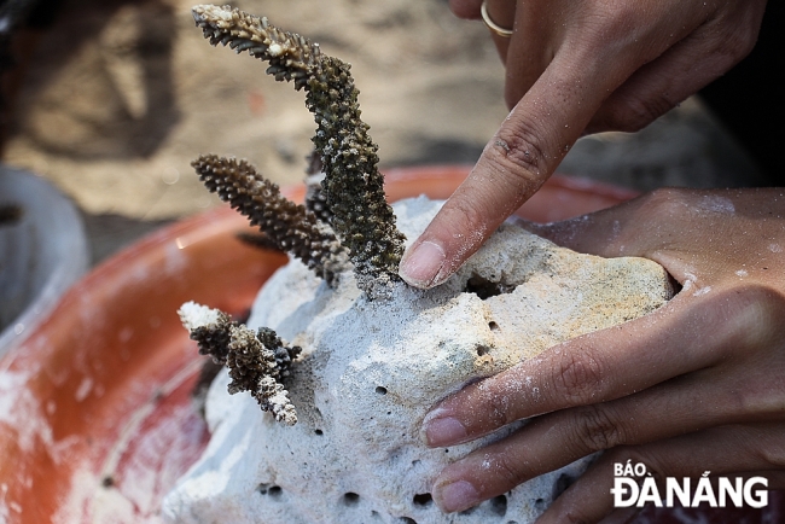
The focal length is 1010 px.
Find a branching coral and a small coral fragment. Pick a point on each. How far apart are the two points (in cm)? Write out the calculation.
Branching coral: pixel (273, 213), depth ~ 29.9 cm
Small coral fragment: pixel (329, 138), depth ~ 26.1 cm
Difference across the image ~ 2.6 cm
Depth difference = 29.9 - 26.1 = 3.8 cm
Total distance = sqrt(difference across the image**2 + depth difference**2) = sqrt(2.6**2 + 3.8**2) = 4.6 cm
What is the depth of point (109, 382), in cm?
37.8
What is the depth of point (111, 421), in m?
0.370
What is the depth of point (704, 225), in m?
0.284
